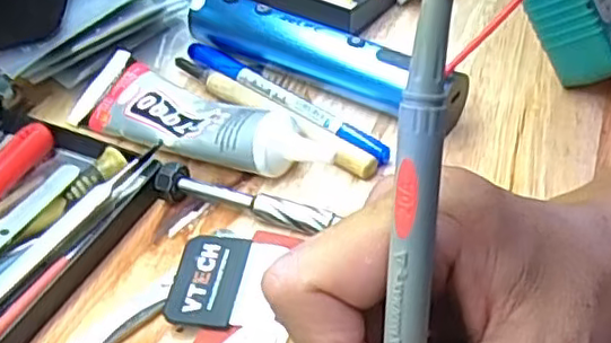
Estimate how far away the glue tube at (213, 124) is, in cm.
32.5
